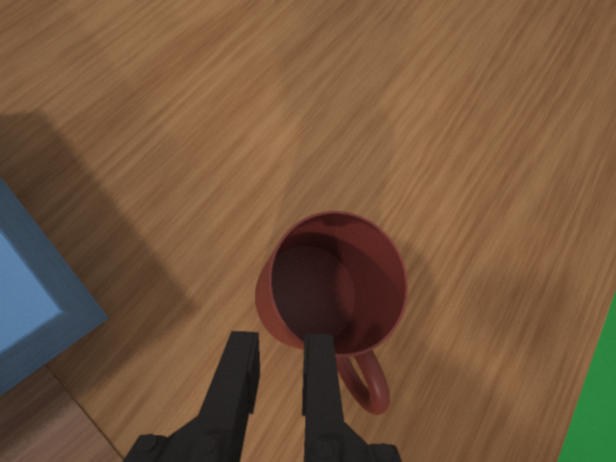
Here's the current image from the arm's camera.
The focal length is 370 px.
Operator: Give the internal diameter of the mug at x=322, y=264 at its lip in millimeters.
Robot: 68
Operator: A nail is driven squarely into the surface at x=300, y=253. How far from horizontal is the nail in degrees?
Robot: 90
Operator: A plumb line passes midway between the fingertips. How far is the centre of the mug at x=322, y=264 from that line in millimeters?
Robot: 46
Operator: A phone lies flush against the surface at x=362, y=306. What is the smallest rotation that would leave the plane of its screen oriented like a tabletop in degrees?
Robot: 89
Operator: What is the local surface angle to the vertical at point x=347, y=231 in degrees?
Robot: 1
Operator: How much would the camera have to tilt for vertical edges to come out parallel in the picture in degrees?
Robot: 70
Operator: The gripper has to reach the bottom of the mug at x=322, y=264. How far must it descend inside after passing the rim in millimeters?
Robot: 71
